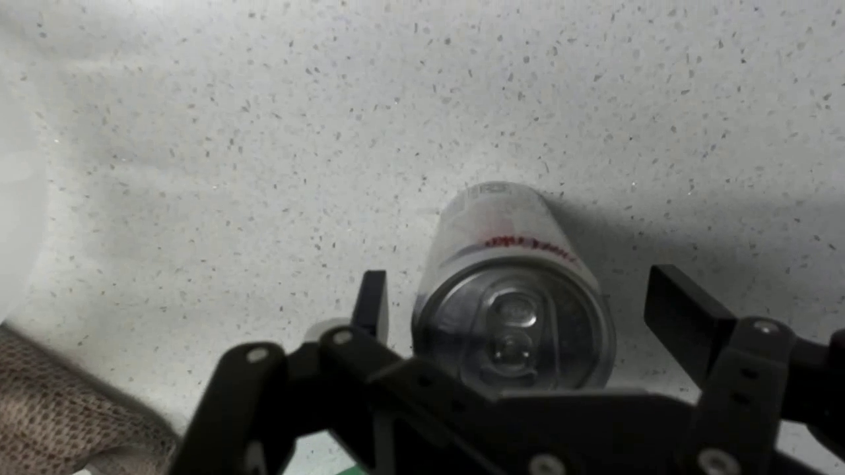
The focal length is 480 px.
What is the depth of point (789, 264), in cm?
22.2
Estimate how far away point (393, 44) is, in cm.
21.1
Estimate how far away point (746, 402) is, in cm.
8.7
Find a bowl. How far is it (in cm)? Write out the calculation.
Location: (19, 198)
Opposite edges: (23, 85), (23, 299)
Apparent size = 299 - 85 = 214 px
Real size ≈ 11.3 cm
Depth = focal length · real size / apparent size = 480 · 11.3 / 214 = 25.3 cm
